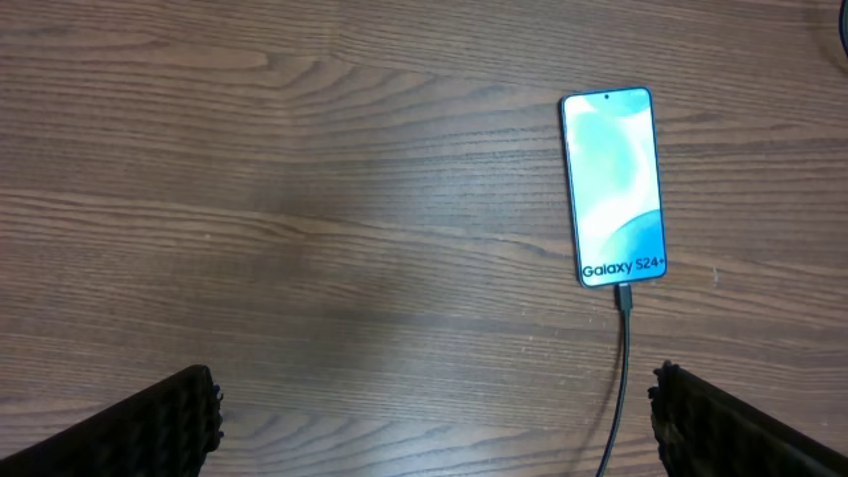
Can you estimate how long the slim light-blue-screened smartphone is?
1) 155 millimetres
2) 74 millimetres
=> 1
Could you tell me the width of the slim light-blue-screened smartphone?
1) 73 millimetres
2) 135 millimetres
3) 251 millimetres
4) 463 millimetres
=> 1
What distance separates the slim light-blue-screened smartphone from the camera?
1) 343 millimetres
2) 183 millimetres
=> 1
